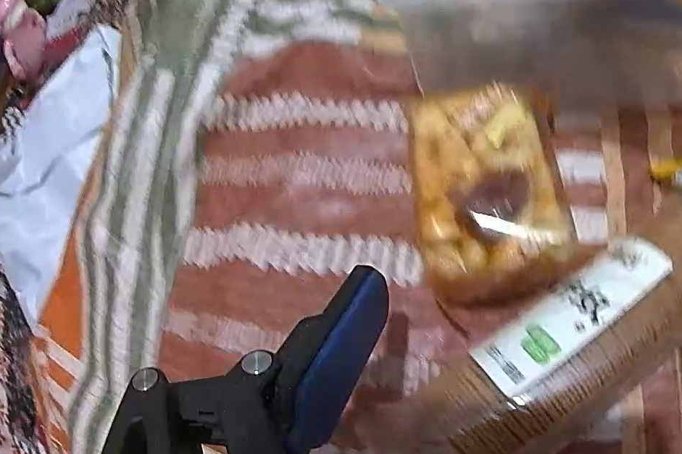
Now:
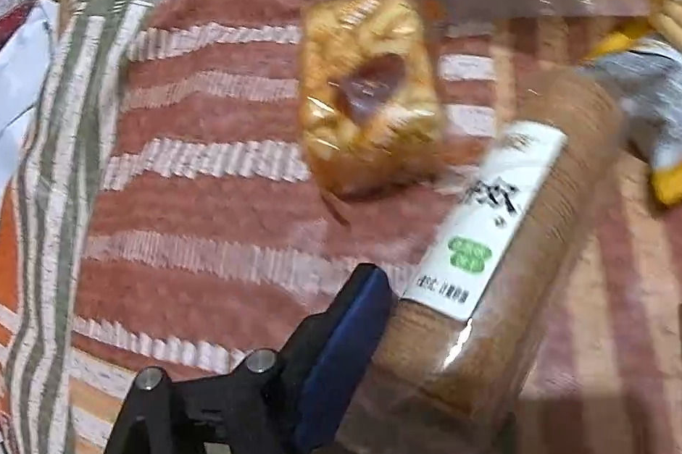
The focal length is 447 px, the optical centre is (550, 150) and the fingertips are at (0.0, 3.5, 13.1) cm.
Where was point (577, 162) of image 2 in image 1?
[676, 293]
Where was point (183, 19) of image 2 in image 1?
[263, 87]
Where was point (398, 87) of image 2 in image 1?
[523, 207]
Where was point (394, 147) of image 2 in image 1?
[523, 272]
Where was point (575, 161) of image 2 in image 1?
[674, 292]
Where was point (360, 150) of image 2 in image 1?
[487, 273]
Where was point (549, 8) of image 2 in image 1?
[655, 97]
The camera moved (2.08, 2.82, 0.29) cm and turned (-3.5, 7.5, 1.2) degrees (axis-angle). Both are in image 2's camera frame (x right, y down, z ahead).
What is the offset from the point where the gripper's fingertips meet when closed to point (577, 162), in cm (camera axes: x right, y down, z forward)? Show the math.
In image 1: (676, 293)
Lens distortion: too large to triangulate
Depth ≈ 12.4 cm
Right of the camera = (x - centre x) * depth / focal length = (577 - 550) * 12.4 / 447 = 0.7 cm
Down from the camera = (y - centre y) * depth / focal length = (162 - 150) * 12.4 / 447 = 0.3 cm
From the fingertips = (right, down, depth) - fingertips = (0.7, 0.3, 12.4) - (0.0, 3.5, 13.1) = (0.7, -3.2, -0.7) cm
Is that point where the fingertips would close? no
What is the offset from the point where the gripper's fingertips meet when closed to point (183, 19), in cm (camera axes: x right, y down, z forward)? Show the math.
In image 1: (263, 87)
Lens distortion: too large to triangulate
Depth ≈ 15.9 cm
Right of the camera ≈ -18.3 cm
Down from the camera ≈ -6.6 cm
From the fingertips = (right, down, depth) - fingertips = (-18.3, -6.6, 15.9) - (0.0, 3.5, 13.1) = (-18.3, -10.1, 2.8) cm
Is that point where the fingertips would close? no
